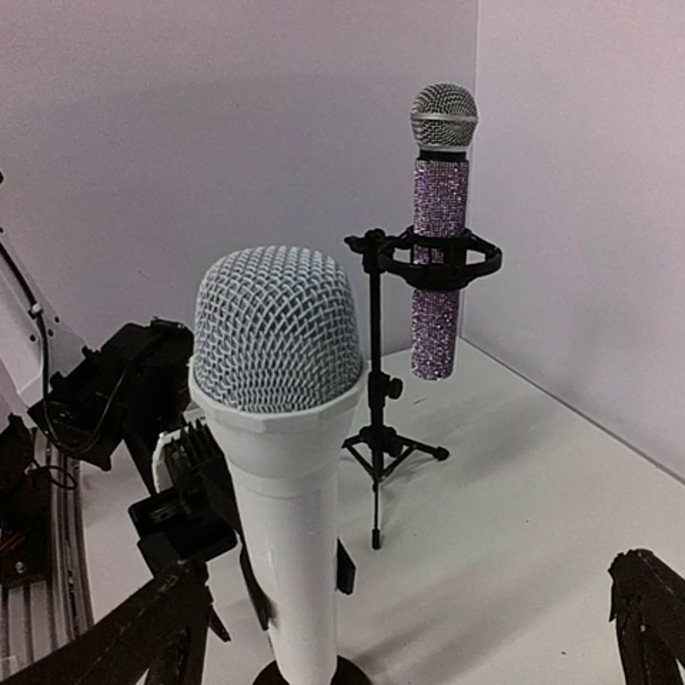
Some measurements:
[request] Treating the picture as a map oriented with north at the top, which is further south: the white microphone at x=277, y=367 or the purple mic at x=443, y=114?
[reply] the white microphone
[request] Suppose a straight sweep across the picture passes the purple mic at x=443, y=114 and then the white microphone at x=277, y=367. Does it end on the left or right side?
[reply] left
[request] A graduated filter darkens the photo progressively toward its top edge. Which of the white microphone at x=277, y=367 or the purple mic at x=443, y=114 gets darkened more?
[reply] the purple mic
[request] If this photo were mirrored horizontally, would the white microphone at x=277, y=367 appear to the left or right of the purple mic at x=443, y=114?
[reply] right
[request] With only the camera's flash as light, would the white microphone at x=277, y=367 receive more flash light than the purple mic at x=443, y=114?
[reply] yes
